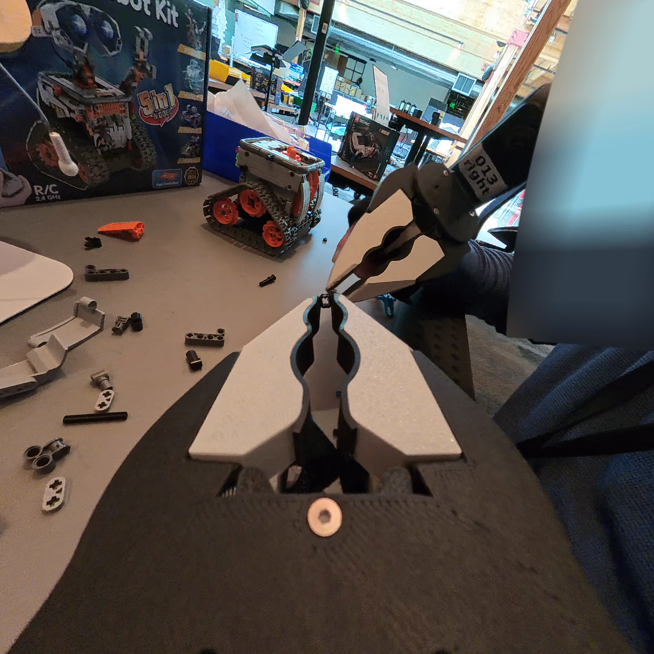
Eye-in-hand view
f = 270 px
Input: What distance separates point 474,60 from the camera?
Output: Point 474,60 sits 469.6 cm from the camera.
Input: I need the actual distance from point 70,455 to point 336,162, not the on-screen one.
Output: Straight-line distance, point 70,455 to point 336,162: 187.2 cm.
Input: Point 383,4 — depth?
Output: Point 383,4 is at a depth of 455.7 cm.
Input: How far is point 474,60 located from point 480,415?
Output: The actual distance between point 474,60 and point 480,415 is close to 696.5 cm.
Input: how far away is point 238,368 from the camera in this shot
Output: From the viewpoint of this photo, point 238,368 is 8.8 cm away.
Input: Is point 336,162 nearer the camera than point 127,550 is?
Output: No.
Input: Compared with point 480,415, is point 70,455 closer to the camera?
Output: No.
